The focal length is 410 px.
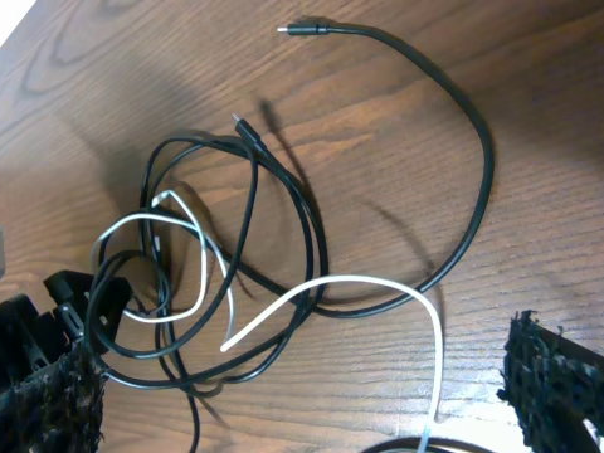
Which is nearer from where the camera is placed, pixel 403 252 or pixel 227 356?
pixel 403 252

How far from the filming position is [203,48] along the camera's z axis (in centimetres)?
32.8

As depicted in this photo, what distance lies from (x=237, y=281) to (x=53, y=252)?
28.7 cm

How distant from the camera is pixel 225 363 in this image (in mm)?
301

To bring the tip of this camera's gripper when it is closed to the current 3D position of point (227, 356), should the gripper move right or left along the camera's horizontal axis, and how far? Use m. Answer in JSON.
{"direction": "left", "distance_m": 0.053}

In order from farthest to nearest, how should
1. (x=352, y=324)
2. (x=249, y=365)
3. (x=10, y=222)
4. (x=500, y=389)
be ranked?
1. (x=10, y=222)
2. (x=249, y=365)
3. (x=352, y=324)
4. (x=500, y=389)

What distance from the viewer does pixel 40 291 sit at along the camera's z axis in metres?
0.477

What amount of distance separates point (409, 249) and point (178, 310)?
8.05 inches

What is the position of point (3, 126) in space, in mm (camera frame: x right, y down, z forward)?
(-418, -140, 550)

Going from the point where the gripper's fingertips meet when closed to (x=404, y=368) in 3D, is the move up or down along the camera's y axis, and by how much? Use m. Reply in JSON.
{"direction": "down", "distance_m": 0.046}

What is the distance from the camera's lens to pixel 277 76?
0.286 meters

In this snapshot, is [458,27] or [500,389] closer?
[500,389]

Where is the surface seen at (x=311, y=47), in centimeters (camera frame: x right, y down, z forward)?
(0.6, -11.9, 27.1)

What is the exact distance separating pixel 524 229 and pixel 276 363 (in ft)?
0.578

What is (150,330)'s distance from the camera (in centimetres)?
35.9

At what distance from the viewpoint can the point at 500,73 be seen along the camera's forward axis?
208mm

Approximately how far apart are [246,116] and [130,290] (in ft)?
0.581

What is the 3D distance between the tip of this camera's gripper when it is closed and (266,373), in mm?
206

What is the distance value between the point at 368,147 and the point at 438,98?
0.047 metres

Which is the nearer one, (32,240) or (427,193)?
(427,193)

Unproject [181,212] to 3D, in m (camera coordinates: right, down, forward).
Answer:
(-0.101, -0.012, 0.338)

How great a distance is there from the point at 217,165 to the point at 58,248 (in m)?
0.264

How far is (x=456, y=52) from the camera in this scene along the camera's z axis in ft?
0.723

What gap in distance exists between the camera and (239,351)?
0.301 metres

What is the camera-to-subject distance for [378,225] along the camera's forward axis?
243 mm

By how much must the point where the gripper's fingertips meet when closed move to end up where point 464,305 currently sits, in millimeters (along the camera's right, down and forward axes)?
(89, 7, 121)

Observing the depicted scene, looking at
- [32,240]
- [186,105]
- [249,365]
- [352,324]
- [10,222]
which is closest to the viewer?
[352,324]
